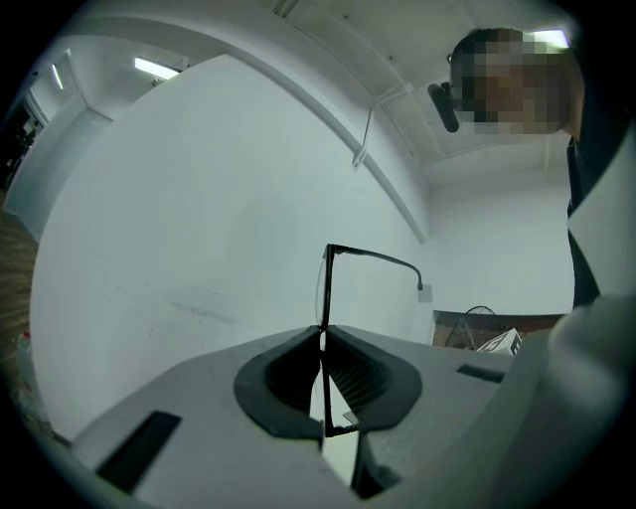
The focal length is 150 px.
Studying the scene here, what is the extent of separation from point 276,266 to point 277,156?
0.45 metres

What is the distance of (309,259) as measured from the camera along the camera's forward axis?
61.3 cm

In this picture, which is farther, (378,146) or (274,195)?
(378,146)

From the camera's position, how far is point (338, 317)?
69.2cm

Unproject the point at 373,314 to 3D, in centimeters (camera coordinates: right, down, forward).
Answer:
(33.6, 39.0, 87.6)

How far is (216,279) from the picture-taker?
400mm

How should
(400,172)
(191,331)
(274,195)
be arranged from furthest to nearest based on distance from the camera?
(400,172) → (274,195) → (191,331)

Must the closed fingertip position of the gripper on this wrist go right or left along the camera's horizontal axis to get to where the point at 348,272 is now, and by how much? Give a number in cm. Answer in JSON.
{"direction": "right", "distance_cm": 13.8}

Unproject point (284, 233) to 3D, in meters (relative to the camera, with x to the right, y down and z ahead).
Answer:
(-0.132, -0.075, 0.553)

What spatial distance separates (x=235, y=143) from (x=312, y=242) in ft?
1.63

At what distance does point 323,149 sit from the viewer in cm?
70.5

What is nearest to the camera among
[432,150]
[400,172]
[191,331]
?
[191,331]

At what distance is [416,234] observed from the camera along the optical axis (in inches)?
57.08

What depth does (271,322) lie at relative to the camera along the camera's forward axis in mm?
497

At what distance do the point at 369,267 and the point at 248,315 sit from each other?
0.68 metres

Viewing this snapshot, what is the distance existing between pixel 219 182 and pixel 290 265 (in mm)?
388

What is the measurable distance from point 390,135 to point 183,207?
173.6 cm

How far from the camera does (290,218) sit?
572 millimetres

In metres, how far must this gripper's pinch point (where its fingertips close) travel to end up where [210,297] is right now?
0.44

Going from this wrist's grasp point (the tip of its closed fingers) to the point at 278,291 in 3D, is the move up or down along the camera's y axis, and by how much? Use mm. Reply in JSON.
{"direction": "down", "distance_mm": 88}

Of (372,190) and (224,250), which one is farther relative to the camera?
(372,190)

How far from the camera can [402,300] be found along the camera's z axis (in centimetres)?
116.3

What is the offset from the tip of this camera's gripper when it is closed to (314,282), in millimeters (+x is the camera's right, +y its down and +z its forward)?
(-30, 73, 512)

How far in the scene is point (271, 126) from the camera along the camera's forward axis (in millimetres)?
529

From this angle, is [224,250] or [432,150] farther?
[432,150]

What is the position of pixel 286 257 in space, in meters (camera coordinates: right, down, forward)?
(-0.124, 0.019, 0.553)

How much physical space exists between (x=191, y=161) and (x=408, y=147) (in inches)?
86.18
